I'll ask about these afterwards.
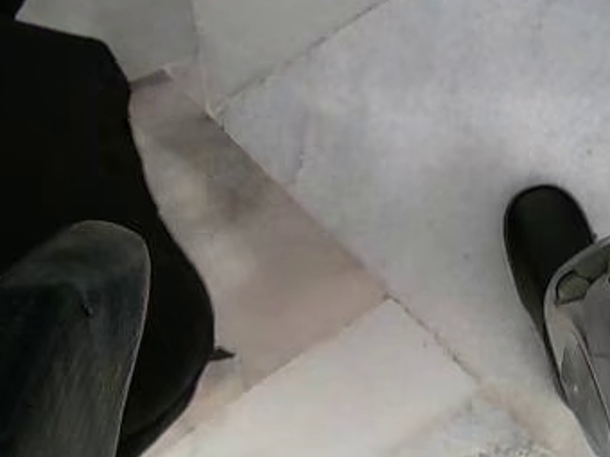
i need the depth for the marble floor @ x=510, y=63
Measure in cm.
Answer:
60.9cm
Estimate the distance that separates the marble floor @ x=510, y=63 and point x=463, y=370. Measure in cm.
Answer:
26.4cm
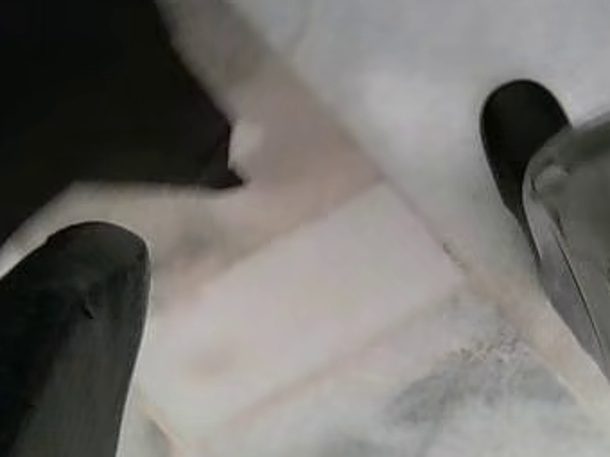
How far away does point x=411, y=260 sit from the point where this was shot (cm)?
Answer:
61.0cm
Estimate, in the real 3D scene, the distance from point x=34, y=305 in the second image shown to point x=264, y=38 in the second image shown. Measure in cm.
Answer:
57.3cm
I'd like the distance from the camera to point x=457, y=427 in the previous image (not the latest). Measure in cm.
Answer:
63.8cm
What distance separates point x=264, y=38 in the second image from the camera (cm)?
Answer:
62.1cm
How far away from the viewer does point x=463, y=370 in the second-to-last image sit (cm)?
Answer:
63.2cm
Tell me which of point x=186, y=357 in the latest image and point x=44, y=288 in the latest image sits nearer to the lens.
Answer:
point x=44, y=288 in the latest image
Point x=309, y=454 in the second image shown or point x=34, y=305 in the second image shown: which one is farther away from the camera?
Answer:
point x=309, y=454 in the second image shown
